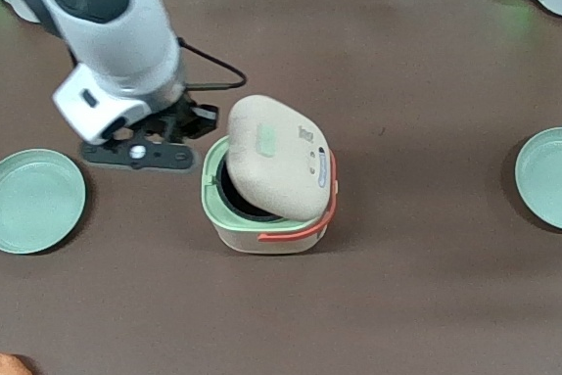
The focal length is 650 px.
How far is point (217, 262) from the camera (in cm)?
111.7
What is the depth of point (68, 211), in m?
1.150
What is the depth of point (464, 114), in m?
1.206
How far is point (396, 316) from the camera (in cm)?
107.5
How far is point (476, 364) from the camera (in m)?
1.040
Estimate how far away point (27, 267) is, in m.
1.120
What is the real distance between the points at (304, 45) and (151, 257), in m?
0.500
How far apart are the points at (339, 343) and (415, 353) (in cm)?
12.6
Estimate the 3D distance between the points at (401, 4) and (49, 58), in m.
0.706
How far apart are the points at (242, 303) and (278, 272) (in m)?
0.080
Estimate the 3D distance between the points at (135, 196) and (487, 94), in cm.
68.0
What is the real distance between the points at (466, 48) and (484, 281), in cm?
46.9
